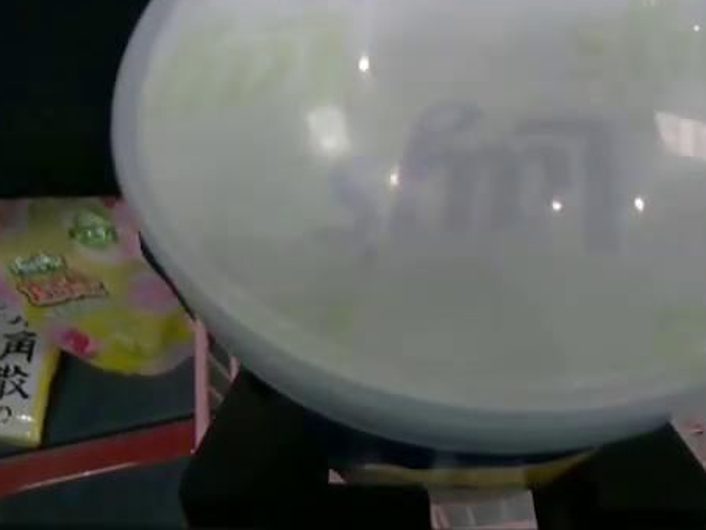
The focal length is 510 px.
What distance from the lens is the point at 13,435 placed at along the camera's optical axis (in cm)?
51.2

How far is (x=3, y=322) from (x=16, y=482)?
160 millimetres

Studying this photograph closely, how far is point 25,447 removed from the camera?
0.516 m

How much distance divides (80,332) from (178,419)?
123 millimetres

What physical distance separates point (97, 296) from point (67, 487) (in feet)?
0.737

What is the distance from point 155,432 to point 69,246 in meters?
0.206

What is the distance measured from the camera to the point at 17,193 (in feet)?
1.361

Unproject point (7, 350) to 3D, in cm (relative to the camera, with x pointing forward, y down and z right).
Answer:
(54.0, 8.7, -34.9)

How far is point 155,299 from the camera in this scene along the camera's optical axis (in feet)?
1.486

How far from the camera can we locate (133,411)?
20.48 inches

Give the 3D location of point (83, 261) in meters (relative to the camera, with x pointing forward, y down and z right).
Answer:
(0.418, -0.002, -0.212)

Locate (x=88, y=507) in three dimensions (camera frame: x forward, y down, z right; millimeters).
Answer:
(523, 239, -260)

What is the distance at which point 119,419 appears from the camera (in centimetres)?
51.8

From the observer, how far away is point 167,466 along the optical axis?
529mm

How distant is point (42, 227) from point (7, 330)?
207 mm

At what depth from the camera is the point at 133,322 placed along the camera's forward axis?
47.0cm

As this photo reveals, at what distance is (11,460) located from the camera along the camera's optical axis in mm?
515
